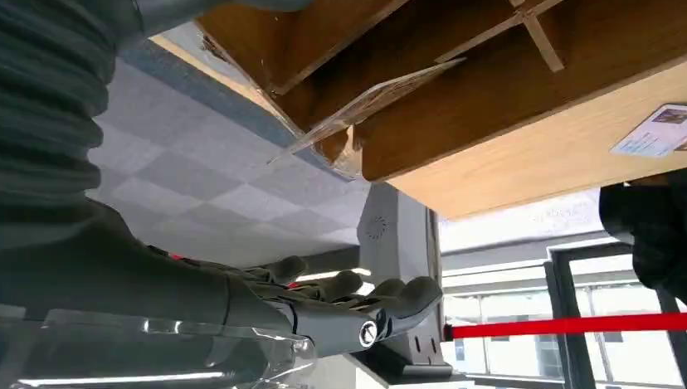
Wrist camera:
the point at (x=226, y=159) z-depth: 2.03 m
the point at (x=285, y=165) z-depth: 2.05 m
the point at (x=559, y=42) vs the point at (x=334, y=194) nearer: the point at (x=559, y=42)
